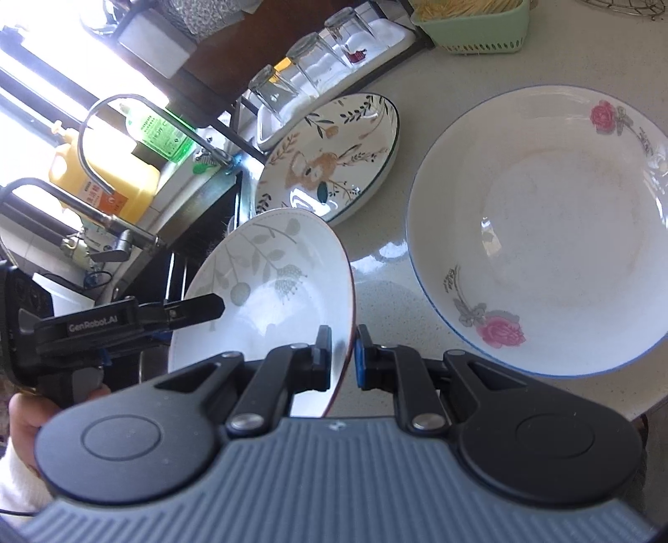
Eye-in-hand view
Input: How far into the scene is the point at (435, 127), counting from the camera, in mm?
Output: about 274mm
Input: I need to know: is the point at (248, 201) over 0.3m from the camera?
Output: yes
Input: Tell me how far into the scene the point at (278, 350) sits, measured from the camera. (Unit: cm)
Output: about 9.1cm
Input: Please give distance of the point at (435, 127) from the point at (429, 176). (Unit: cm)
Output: about 9.7cm
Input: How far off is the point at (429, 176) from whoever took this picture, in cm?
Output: about 21.3cm
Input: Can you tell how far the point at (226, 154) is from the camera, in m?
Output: about 0.511m
